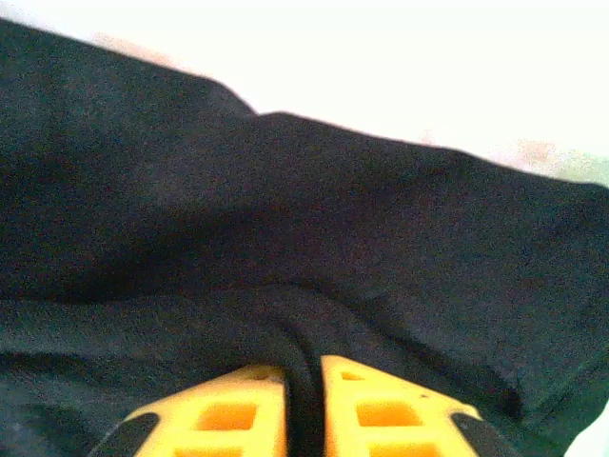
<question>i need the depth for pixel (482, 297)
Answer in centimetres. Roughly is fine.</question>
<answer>approximately 13 cm</answer>
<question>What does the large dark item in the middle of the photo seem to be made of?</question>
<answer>It seems to be made of soft fabric.</answer>
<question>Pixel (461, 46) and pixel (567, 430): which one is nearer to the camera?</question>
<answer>pixel (461, 46)</answer>
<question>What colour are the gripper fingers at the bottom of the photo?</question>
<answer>Yellow-orange</answer>
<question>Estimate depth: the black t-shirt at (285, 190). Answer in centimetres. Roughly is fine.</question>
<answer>approximately 11 cm</answer>
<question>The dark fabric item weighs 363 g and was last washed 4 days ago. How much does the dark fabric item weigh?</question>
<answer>363 g</answer>
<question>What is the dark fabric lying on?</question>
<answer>A pale surface</answer>
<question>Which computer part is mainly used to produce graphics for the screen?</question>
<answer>The graphics card (GPU)</answer>
